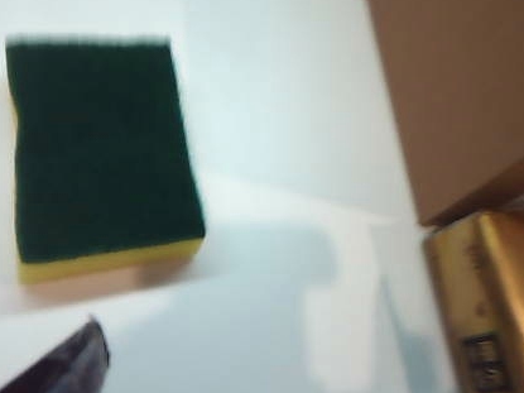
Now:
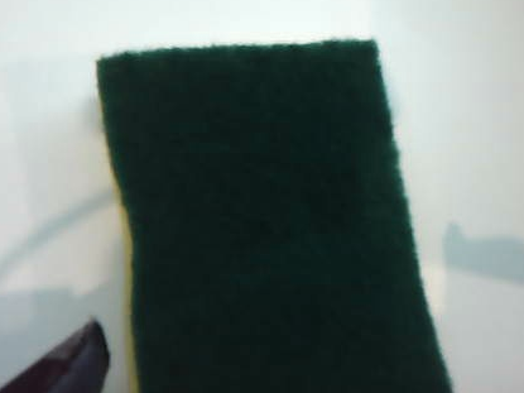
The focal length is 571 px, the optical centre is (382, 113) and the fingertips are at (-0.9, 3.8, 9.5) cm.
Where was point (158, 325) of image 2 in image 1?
[34, 163]
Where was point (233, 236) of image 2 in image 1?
[77, 127]
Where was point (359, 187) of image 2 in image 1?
[154, 113]
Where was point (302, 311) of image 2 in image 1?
[114, 165]
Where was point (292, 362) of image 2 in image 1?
[107, 187]
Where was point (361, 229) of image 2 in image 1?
[153, 132]
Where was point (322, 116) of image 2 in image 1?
[134, 78]
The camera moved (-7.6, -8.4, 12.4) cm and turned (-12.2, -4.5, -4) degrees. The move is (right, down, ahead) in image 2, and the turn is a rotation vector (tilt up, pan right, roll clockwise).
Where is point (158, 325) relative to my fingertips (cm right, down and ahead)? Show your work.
In image 1: (34, 163)
Lens distortion: small
Corrected for the turn = (34, 163) rotated by (12.2, 4.5, 4) degrees = (92, 19)
Parallax in y = 19 - 325 = -306 px
Pixels from centre = 19 - 113 = -94 px
Depth = (focal length * move down - pixels from centre * move ahead) / parallax = (571 * (-8.4) - (-94) * 12.4) / (-306) = (-4796.4 - (-1165.6)) / (-306) = -3630.8 / (-306) = 11.9 cm
Right of the camera = (x - centre x) * depth / focal length = (158 - 382) * 11.9 / 571 = -4.7 cm
Down from the camera = (y - centre y) * depth / focal length = (325 - 113) * 11.9 / 571 = 4.4 cm
From the fingertips = (right, down, depth) - fingertips = (-4.7, 4.4, 11.9) - (-0.9, 3.8, 9.5) = (-3.8, 0.6, 2.4) cm
Is that point where the fingertips would close? no
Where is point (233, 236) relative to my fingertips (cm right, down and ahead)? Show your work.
In image 1: (77, 127)
Lens distortion: small
Corrected for the turn = (77, 127) rotated by (12.2, 4.5, 4) degrees = (131, -14)
Parallax in y = -14 - 236 = -250 px
Pixels from centre = -14 - 113 = -127 px
Depth = (focal length * move down - pixels from centre * move ahead) / parallax = (571 * (-8.4) - (-127) * 12.4) / (-250) = (-4796.4 - (-1574.8)) / (-250) = -3221.6 / (-250) = 12.9 cm
Right of the camera = (x - centre x) * depth / focal length = (233 - 382) * 12.9 / 571 = -3.4 cm
Down from the camera = (y - centre y) * depth / focal length = (236 - 113) * 12.9 / 571 = 2.8 cm
From the fingertips = (right, down, depth) - fingertips = (-3.4, 2.8, 12.9) - (-0.9, 3.8, 9.5) = (-2.5, -1.0, 3.4) cm
Is that point where the fingertips would close? no
